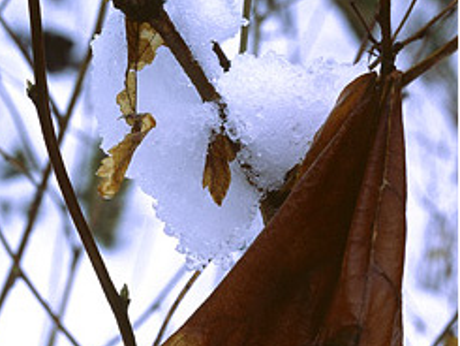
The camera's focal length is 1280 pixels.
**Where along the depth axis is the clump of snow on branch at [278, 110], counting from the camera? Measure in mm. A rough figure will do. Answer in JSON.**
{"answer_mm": 271}

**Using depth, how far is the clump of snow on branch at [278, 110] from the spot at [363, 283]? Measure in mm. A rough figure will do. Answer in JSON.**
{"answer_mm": 52}

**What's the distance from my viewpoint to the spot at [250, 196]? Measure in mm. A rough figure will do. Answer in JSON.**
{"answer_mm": 275}

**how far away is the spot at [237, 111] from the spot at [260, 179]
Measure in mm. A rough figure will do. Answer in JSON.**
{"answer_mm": 15}

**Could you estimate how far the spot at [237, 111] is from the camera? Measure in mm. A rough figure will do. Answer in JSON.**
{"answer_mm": 269}

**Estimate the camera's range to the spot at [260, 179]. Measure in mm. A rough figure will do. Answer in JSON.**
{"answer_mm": 271}

